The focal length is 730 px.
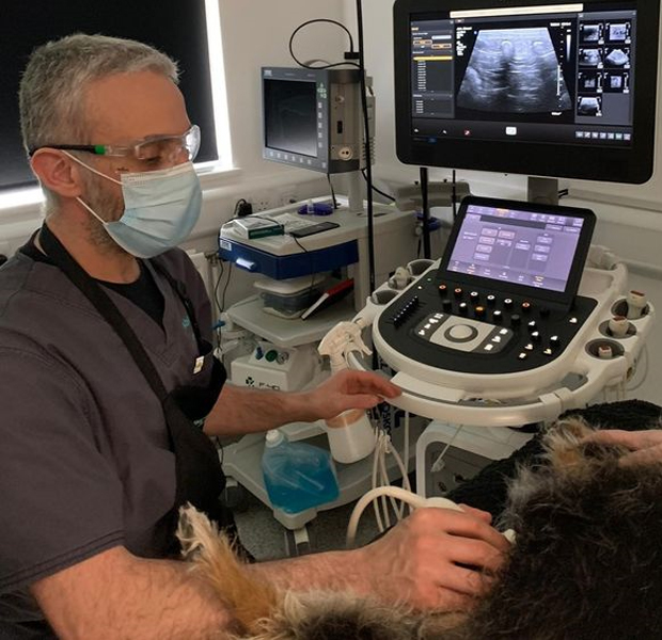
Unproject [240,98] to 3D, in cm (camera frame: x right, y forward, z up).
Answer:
(-33, 264, 80)

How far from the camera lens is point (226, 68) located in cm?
257

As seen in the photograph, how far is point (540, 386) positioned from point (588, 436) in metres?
0.31

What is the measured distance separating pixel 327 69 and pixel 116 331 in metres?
1.18

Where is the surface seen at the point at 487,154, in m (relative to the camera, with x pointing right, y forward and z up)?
(0.34, 1.57, 0.36)

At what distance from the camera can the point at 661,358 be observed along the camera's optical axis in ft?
6.34

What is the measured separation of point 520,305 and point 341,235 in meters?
0.76

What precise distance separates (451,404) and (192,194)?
594mm

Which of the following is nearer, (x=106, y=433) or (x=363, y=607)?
(x=363, y=607)

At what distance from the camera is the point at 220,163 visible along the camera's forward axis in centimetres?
272

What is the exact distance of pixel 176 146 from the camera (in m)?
1.27

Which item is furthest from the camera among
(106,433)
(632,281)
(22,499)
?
(632,281)

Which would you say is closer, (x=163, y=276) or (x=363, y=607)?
(x=363, y=607)

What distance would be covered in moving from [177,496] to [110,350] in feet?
0.88

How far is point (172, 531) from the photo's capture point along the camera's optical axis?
1.22 metres

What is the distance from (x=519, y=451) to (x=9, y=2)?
1.97 meters

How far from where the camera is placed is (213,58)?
2.61 m

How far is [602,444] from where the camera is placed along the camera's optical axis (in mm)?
943

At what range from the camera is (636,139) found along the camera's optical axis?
4.46 ft

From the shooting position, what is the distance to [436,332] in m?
1.43

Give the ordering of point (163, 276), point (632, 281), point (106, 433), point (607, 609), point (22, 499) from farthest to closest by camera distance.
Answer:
point (632, 281)
point (163, 276)
point (106, 433)
point (22, 499)
point (607, 609)

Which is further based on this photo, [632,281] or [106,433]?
[632,281]

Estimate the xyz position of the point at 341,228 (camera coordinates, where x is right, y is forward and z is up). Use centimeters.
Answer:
(3, 212, 26)
